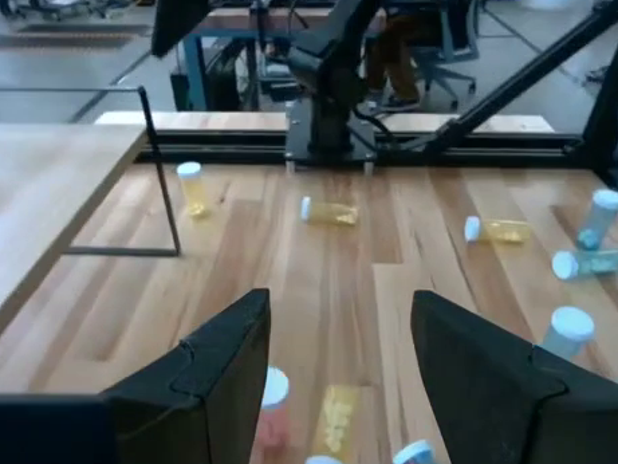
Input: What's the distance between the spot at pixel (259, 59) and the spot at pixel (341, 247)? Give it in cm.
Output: 228.0cm
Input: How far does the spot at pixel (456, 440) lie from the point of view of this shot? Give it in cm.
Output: 8.3cm
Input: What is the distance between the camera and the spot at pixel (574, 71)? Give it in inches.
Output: 121.6in
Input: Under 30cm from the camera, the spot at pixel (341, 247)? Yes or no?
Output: No
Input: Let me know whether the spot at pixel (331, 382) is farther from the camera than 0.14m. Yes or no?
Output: Yes
